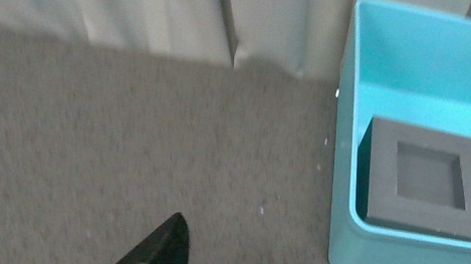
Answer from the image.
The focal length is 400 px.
Prompt: Operator check: the square-recess cube at pixel (427, 179) left or right of TCP?
Response: Right

Prompt: Along the gripper's pointing direction, would the square-recess cube at pixel (427, 179) lie beyond a 0.38 m advance? (Y/N)
Response: N

